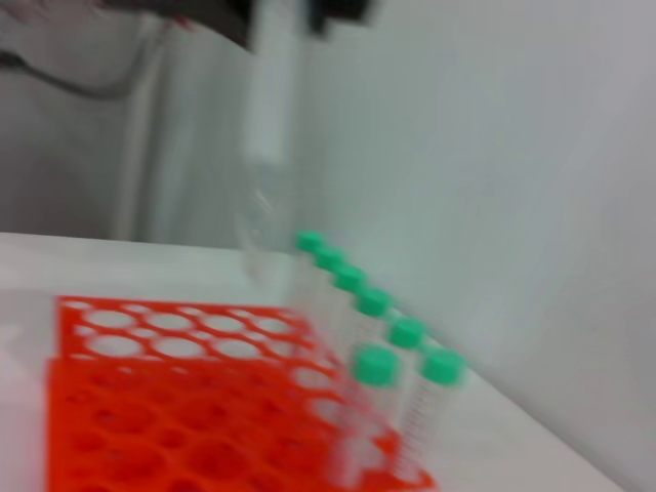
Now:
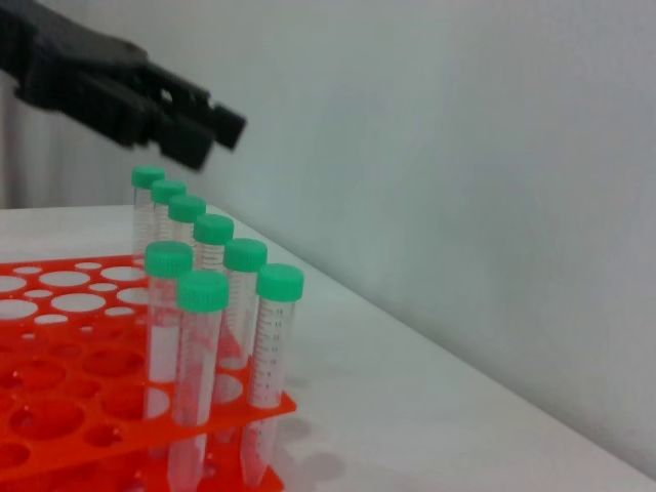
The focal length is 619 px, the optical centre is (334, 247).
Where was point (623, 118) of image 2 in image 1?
out of view
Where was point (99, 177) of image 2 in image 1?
[226, 221]
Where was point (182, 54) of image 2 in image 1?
[326, 122]
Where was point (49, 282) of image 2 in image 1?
[211, 325]
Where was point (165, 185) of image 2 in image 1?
[326, 251]
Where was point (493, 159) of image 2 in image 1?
[638, 265]
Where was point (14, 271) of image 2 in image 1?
[180, 310]
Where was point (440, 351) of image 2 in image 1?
[558, 448]
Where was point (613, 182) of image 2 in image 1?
out of view
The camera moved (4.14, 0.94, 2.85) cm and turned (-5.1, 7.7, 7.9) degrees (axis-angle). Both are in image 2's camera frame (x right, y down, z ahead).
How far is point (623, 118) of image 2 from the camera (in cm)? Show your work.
Match in image 1: out of view, so can't triangulate
Estimated depth ≈ 38.8 cm
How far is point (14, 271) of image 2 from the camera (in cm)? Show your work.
Match in image 1: (180, 310)
Lens distortion: small
With the camera's turn undone = (180, 310) rotated by (5.1, -7.7, -7.9) degrees = (97, 283)
Disparity in x = 97 − 14 = 83 px
Pixels from centre = 97 − 334 = -237 px
Depth = (focal length × move right − pixels from centre × move ahead) / disparity = (619 × 4.14 − (-237) × 2.85) / 83 = (2562.66 − (-675.45)) / 83 = 3238.11 / 83 = 39.0 cm
